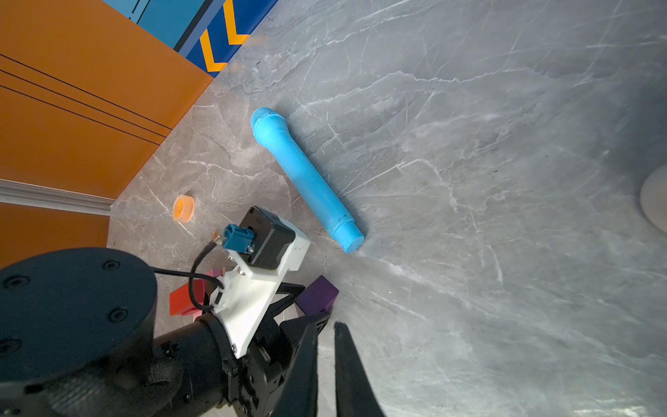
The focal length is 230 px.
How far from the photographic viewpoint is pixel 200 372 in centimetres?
15.5

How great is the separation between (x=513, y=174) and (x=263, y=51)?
43.8 centimetres

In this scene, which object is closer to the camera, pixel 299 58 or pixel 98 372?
pixel 98 372

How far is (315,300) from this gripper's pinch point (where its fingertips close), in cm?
16.4

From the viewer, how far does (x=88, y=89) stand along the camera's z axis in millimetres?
512

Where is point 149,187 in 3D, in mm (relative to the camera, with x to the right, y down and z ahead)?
(-470, -37, 622)

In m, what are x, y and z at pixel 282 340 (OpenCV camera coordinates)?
(-0.035, 0.101, 0.183)

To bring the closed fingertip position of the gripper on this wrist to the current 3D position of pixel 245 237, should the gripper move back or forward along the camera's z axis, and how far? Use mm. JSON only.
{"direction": "forward", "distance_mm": 57}

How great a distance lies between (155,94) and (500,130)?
27.21 inches

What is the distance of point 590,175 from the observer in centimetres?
16.5

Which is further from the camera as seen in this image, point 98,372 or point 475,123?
point 475,123

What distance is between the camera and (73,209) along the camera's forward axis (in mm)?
734

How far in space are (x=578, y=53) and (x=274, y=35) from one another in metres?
0.42

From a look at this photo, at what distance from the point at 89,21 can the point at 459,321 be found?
0.71 m

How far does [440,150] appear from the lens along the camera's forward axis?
0.23 metres

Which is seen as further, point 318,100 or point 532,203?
point 318,100

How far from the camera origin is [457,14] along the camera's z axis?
0.791ft

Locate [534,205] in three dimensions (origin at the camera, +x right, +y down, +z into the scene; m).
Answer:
(0.159, 0.002, 0.179)

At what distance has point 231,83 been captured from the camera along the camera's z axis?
1.578 ft

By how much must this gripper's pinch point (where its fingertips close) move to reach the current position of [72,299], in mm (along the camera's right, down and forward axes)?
(-103, -13, 1)

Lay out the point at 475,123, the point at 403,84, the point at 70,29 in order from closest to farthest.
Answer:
the point at 475,123, the point at 403,84, the point at 70,29

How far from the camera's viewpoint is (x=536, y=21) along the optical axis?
7.90 inches

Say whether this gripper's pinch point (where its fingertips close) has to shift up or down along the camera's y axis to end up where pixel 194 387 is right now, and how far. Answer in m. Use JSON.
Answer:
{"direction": "down", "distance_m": 0.061}

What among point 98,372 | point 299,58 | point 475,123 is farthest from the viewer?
point 299,58

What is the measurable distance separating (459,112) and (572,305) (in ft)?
0.54

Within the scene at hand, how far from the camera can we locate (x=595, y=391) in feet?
0.48

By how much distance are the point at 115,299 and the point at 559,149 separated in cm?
28.9
